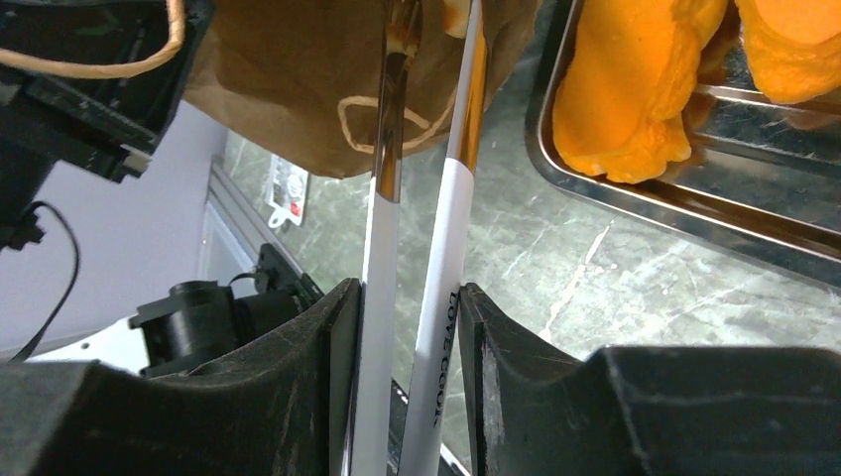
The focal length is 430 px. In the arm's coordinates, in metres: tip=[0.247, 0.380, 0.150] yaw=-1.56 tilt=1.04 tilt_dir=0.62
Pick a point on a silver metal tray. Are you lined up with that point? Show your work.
Silver metal tray: pixel (749, 197)
Spot straight below the gripper: (589, 253)
Offset right in the image ≈ 0.074 m
Offset up in the image ≈ 0.032 m
Image right, in the arm's axes = (cos(yaw), sin(yaw)) = (cos(-1.56), sin(-1.56)) = (0.011, -1.000)
Image up, in the arm's axes = (-sin(yaw), cos(yaw)) = (1.000, 0.011)
Move = offset right × image right + offset up × image up = 0.074 × (0.011, -1.000) + 0.032 × (1.000, 0.011) = (0.033, -0.074) m
Target = tip + move = (0.247, 0.380) + (0.033, -0.074) = (0.280, 0.306) m
Distance to move = √(0.033² + (-0.074)²) = 0.081 m
Lined up (within 0.02 m)? 0.081 ≥ 0.02, so no
